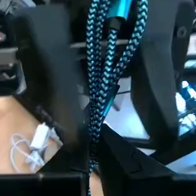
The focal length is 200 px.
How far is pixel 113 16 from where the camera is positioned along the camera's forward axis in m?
0.094

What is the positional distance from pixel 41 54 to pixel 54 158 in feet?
0.155

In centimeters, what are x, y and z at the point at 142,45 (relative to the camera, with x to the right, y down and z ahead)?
(2.0, -2.4, 9.3)

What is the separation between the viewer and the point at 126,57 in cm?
9.3

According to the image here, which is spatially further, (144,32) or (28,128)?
(28,128)

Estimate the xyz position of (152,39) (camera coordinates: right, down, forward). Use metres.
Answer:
(0.024, -0.026, 0.094)

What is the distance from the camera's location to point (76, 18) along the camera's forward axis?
0.413ft

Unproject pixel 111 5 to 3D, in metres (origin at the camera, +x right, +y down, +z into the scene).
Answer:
(0.006, -0.043, 0.094)

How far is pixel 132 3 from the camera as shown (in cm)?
9.7

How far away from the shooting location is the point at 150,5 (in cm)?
10.4

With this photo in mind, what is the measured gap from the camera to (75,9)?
0.411 ft

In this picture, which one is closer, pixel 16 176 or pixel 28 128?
pixel 16 176

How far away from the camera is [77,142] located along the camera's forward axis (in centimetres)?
7.8

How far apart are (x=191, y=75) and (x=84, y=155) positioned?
11.3 centimetres

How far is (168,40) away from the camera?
0.099 m

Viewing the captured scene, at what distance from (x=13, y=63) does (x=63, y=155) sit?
90mm

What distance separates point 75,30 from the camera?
127 millimetres

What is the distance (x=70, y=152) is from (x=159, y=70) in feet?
0.170

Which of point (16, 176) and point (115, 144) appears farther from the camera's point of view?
point (115, 144)

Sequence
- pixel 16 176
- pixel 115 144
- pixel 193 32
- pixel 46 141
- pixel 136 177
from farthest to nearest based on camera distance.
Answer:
pixel 46 141, pixel 193 32, pixel 115 144, pixel 136 177, pixel 16 176

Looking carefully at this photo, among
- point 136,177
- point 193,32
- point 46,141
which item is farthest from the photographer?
point 46,141

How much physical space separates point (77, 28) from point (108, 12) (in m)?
0.037
